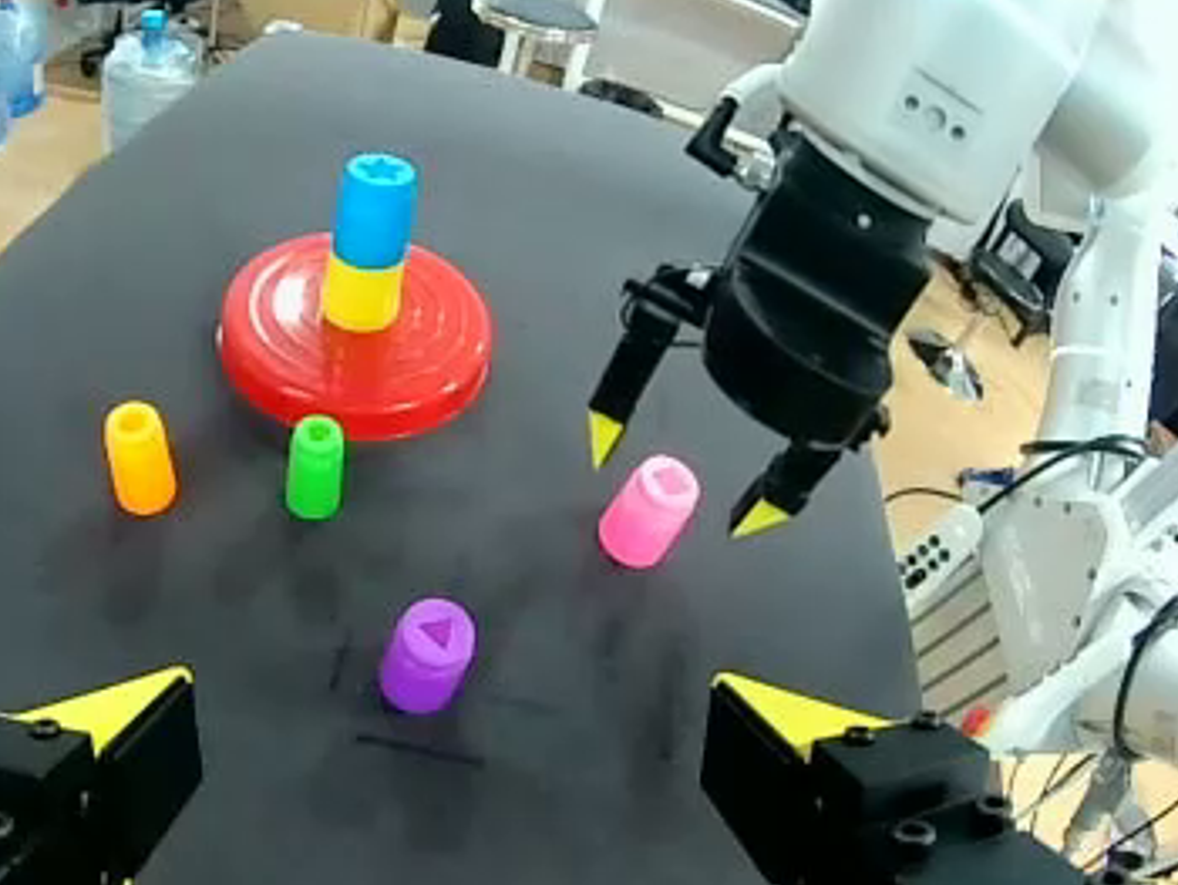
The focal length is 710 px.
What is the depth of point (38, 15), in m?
2.06
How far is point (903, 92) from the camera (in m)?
0.17
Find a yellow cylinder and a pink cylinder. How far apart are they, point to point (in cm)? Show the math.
Yellow cylinder: at (365, 297), depth: about 41.0 cm
Pink cylinder: at (654, 499), depth: about 35.1 cm
Gap in the image plane: about 19.4 cm
Depth gap = 41.0 - 35.1 = 5.9 cm
Distance = sqrt(gap in the image plane^2 + depth gap^2) = sqrt(19.4^2 + 5.9^2) = 20.3 cm
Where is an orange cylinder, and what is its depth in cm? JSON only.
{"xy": [139, 462], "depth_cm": 31.2}
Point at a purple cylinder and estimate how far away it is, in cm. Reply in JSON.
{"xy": [432, 647], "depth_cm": 27.3}
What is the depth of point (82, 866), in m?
0.07
